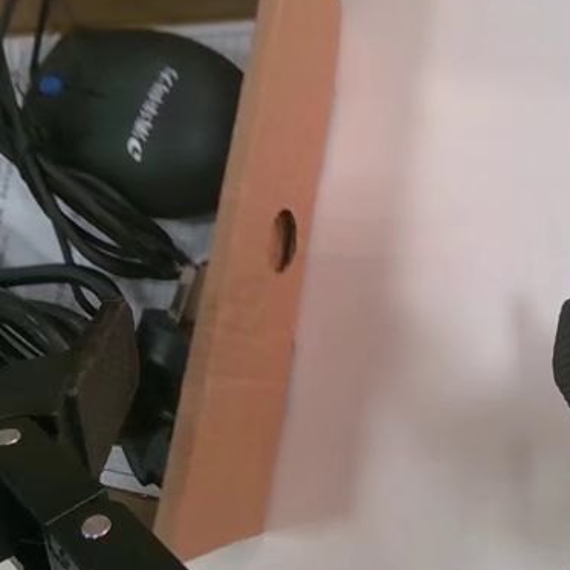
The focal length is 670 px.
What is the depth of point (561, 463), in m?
0.180
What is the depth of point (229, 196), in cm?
16.5
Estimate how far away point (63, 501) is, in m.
0.086
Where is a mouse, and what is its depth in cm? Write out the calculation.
Position in the image: (132, 98)
Endpoints: (114, 188), (146, 29)
Span in the image = sqrt((146 - 114)^2 + (188 - 29)^2) = 162 px
Physical span: about 5.1 cm
Depth = focal length * physical span / span in the image = 670 * 5.1 / 162 = 21.1 cm
